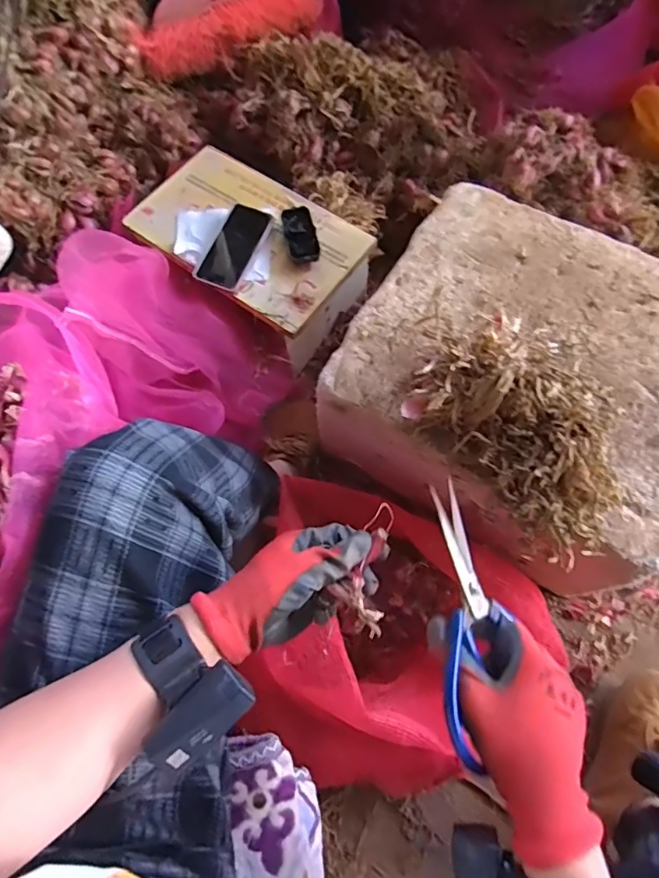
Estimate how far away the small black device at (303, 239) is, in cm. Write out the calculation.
Edges: (293, 207), (308, 264)
Physical size parallel to the image plane ≈ 9.6 cm
Apparent size = √((308 - 293)² + (264 - 207)²) = 59 px
Focal length ≈ 510 px
Depth = focal length × physical size / apparent size = 510 × 9.6 / 59 = 83.0 cm
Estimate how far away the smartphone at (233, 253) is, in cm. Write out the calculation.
Edges: (258, 210), (211, 285)
Physical size parallel to the image plane ≈ 14.7 cm
Apparent size = √((258 - 211)² + (285 - 210)²) = 89 px
Depth = focal length × physical size / apparent size = 510 × 14.7 / 89 = 84.2 cm
